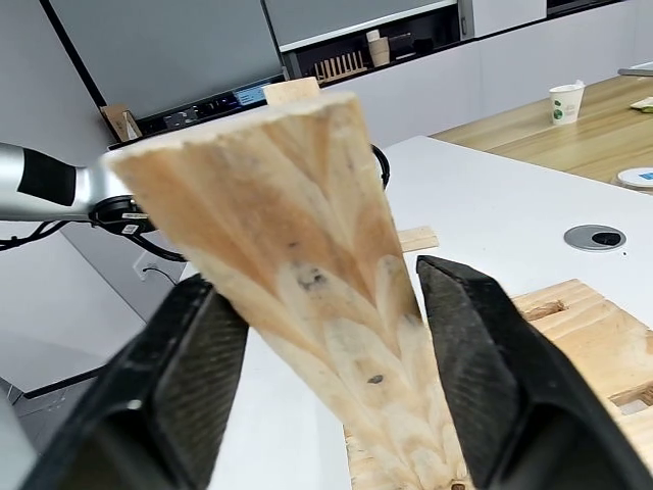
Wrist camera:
How far from the camera would you say the spot at pixel 206,405 is? [cm] Around 6.6 centimetres.
I'd like the distance from the camera to the spot at pixel 435,265. [cm] Around 8.1 centimetres.
I'm trying to tell which is farther from the camera, the spot at pixel 388,454 or the spot at pixel 349,200. The spot at pixel 388,454.
